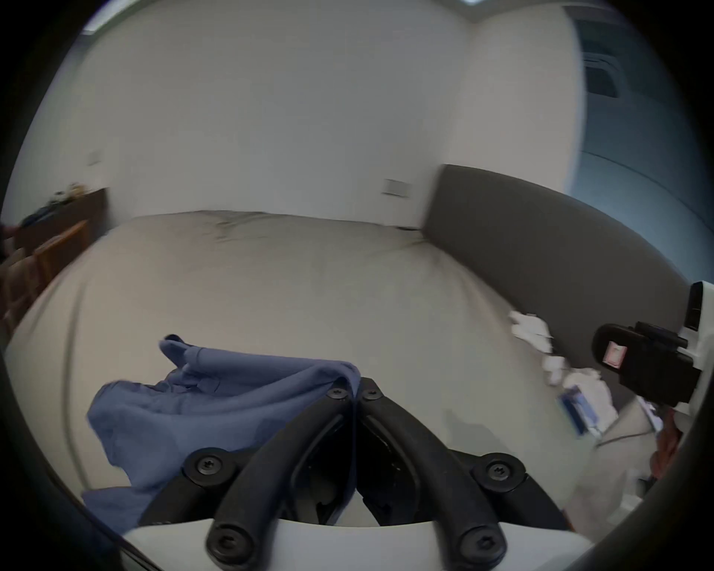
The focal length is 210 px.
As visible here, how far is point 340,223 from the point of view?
1.131 metres

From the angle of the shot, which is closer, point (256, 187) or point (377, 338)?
point (377, 338)

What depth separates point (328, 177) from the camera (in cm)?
108.5

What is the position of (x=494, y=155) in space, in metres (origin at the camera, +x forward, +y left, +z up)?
(0.800, -0.706, 0.673)

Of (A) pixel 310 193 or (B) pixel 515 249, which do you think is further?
(A) pixel 310 193

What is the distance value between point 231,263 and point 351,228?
671 mm

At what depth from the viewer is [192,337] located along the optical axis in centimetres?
32.6

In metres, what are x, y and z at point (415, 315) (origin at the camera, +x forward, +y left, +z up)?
(0.538, -0.152, -0.077)

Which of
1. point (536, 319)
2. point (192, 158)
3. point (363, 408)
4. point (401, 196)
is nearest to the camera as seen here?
point (363, 408)

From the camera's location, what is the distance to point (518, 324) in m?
0.581

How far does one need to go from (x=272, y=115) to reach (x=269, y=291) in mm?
979

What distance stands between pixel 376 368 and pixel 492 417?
10.06 inches

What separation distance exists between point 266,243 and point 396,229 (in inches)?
31.83

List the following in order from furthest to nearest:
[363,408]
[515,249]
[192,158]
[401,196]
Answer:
1. [401,196]
2. [192,158]
3. [515,249]
4. [363,408]

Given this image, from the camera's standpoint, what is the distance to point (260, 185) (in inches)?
39.50

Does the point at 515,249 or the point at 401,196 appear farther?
the point at 401,196

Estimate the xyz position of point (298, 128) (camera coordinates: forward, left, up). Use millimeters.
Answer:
(889, 312, 833)

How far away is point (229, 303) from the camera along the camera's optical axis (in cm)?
43.4

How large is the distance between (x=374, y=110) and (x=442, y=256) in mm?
903

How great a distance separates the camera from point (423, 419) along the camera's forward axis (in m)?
0.295

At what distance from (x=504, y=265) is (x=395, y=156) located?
2.827ft

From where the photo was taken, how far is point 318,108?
84.9 centimetres

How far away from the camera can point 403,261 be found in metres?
0.838
